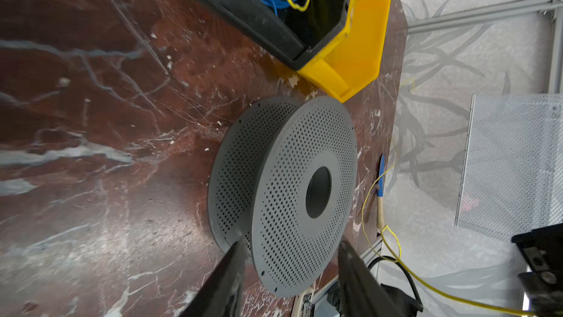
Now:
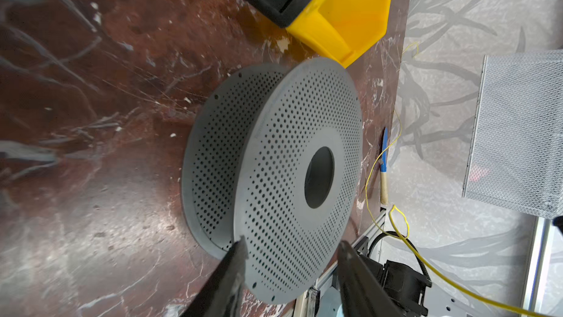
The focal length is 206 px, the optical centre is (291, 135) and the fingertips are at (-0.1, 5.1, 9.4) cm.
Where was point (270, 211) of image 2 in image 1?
[279, 214]
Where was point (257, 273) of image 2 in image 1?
[265, 263]
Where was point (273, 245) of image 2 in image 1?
[279, 243]
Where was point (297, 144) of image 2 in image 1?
[302, 162]
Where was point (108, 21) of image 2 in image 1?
[175, 67]
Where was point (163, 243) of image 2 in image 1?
[190, 236]
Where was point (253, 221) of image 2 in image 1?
[266, 219]
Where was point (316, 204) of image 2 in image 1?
[315, 215]
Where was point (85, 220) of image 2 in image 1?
[142, 209]
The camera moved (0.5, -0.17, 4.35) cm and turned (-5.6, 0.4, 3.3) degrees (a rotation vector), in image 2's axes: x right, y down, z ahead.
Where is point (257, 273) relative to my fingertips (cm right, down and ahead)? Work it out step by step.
In image 1: (265, 263)
Lens distortion: small
With the camera's turn undone = (265, 263) rotated by (5.6, -0.4, -3.3) degrees = (271, 238)
Shift in y = 238 - 273 = -35 px
Pixels from centre = 238 - 135 = 103 px
Depth = (focal length * move down - pixels from centre * move ahead) / shift = (206 * (-0.17) - 103 * 4.35) / (-35) = (-35.02 - 448.05) / (-35) = -483.07 / (-35) = 13.8 cm
Right of the camera ≈ -2.3 cm
Down from the camera ≈ 8.7 cm
Offset = (right, down, depth) - fingertips = (-2.3, 8.7, 13.8) - (-0.1, 5.1, 9.4) = (-2.2, 3.6, 4.4) cm
If I closed now, would that point be between the fingertips? no
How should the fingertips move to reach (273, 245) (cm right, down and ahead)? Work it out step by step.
In image 1: (279, 243)
Lens distortion: small
With the camera's turn undone = (279, 243) rotated by (5.6, -0.4, -3.3) degrees = (284, 219)
Shift in y = 219 - 245 = -26 px
Pixels from centre = 219 - 135 = 84 px
Depth = (focal length * move down - pixels from centre * move ahead) / shift = (206 * (-0.17) - 84 * 4.35) / (-26) = (-35.02 - 365.4) / (-26) = -400.42 / (-26) = 15.4 cm
Right of the camera ≈ -1.3 cm
Down from the camera ≈ 7.8 cm
Offset = (right, down, depth) - fingertips = (-1.3, 7.8, 15.4) - (-0.1, 5.1, 9.4) = (-1.2, 2.7, 6.0) cm
If I closed now, would that point be between the fingertips? no
